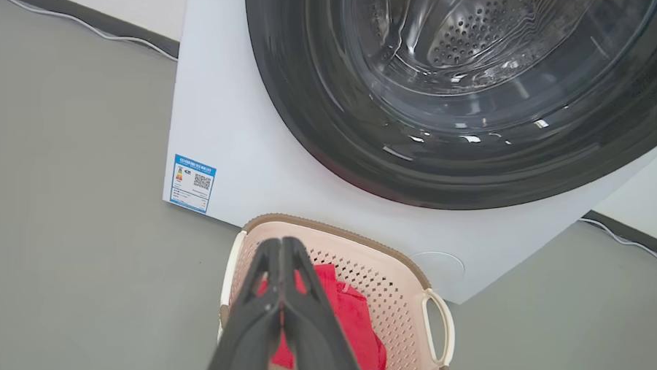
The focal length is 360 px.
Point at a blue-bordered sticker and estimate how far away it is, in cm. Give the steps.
Position in the image: (191, 175)
Edges: (172, 179), (212, 189)
Apparent size = √((212 - 172)² + (189 - 179)²) = 41 px
Physical size ≈ 7.4 cm
Distance = focal length · physical size / apparent size = 360 · 7.4 / 41 = 65.0 cm
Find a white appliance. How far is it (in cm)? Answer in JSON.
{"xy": [243, 174], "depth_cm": 59.2}
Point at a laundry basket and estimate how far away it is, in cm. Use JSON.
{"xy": [383, 274], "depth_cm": 59.9}
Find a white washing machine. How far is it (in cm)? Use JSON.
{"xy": [431, 90], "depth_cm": 46.2}
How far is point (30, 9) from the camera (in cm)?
106.7
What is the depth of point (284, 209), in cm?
62.7
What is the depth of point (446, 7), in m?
0.405
